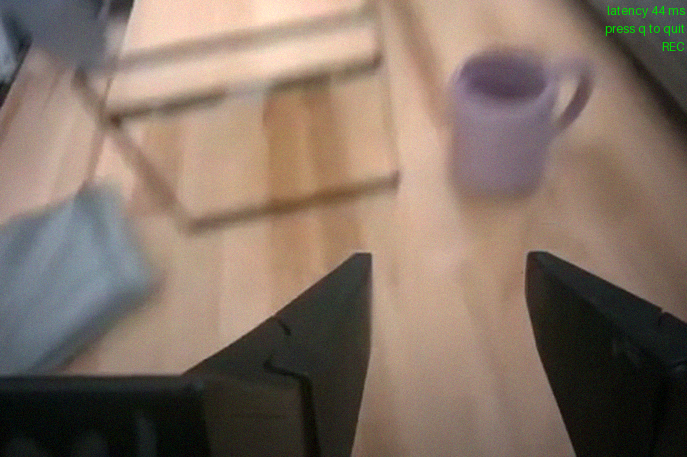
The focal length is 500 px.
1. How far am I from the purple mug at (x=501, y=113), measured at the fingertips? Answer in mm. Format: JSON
{"value_mm": 286}
